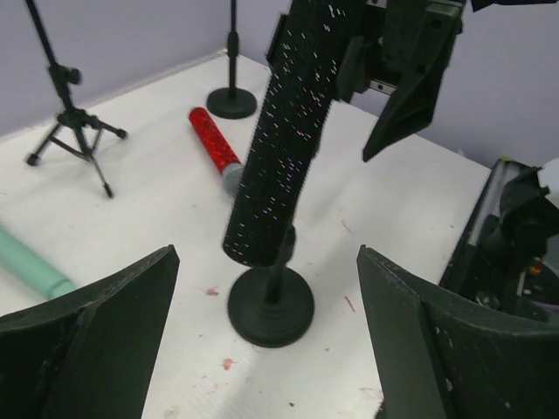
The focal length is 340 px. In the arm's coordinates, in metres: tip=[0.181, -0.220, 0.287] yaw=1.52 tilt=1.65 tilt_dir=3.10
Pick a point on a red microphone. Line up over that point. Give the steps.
Red microphone: at (222, 154)
Going straight down, the gripper lands: below the image
Gap right in the image ≈ -0.069 m
Gap up in the image ≈ 0.374 m
Image right, in the arm's axes = (cos(yaw), sin(yaw)) = (cos(1.52), sin(1.52)) = (0.051, 0.999)
Image up, in the arm's axes = (-sin(yaw), cos(yaw)) = (-0.999, 0.051)
Move = gap right × image right + gap up × image up = -0.069 × (0.051, 0.999) + 0.374 × (-0.999, 0.051) = (-0.377, -0.050) m
New position = tip + move = (0.181, -0.220) + (-0.377, -0.050) = (-0.196, -0.270) m
Distance to move = √((-0.377)² + (-0.050)²) = 0.380 m
Lined up to begin with (within 0.02 m)? 0.380 ≥ 0.02, so no
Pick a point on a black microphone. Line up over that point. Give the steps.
Black microphone: at (319, 28)
Going straight down, the gripper lands: below the image
Gap right in the image ≈ 0.018 m
Gap up in the image ≈ 0.097 m
Image right, in the arm's axes = (cos(yaw), sin(yaw)) = (cos(1.52), sin(1.52)) = (0.051, 0.999)
Image up, in the arm's axes = (-sin(yaw), cos(yaw)) = (-0.999, 0.051)
Move = gap right × image right + gap up × image up = 0.018 × (0.051, 0.999) + 0.097 × (-0.999, 0.051) = (-0.096, 0.023) m
New position = tip + move = (0.181, -0.220) + (-0.096, 0.023) = (0.085, -0.197) m
Distance to move = √((-0.096)² + 0.023²) = 0.099 m
Lined up to begin with (within 0.02 m)? 0.099 ≥ 0.02, so no
